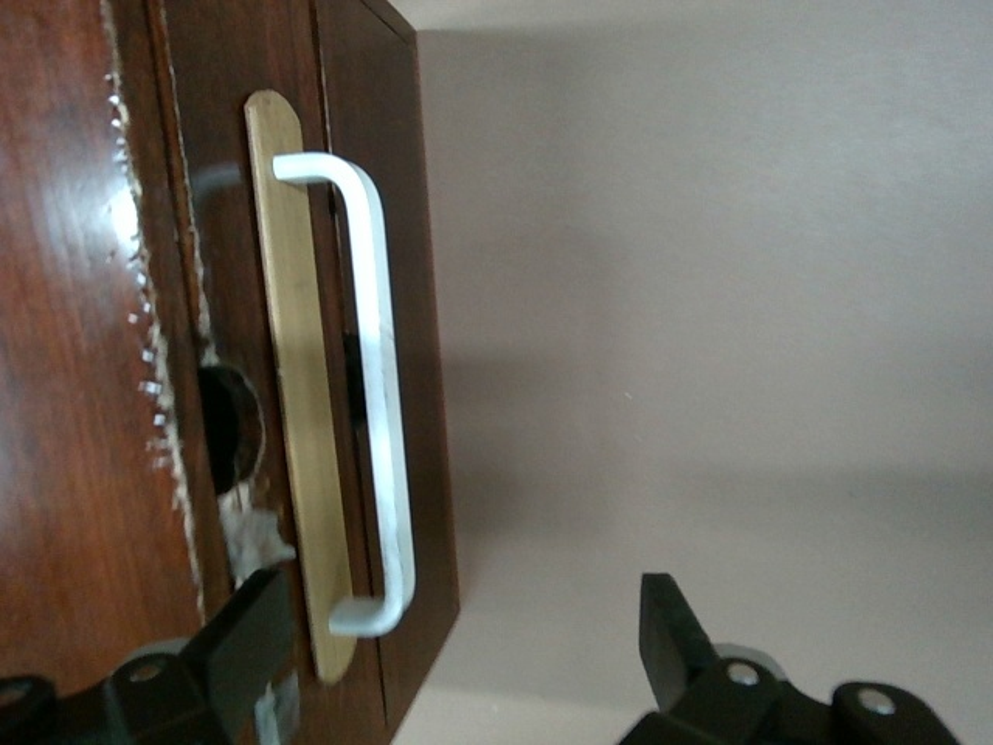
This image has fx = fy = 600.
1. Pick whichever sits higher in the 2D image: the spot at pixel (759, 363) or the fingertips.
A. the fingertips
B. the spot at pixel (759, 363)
B. the spot at pixel (759, 363)
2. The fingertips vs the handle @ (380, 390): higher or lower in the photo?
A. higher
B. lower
B. lower
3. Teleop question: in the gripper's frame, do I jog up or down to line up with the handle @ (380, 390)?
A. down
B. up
B. up
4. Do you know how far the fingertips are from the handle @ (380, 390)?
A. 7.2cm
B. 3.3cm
A. 7.2cm
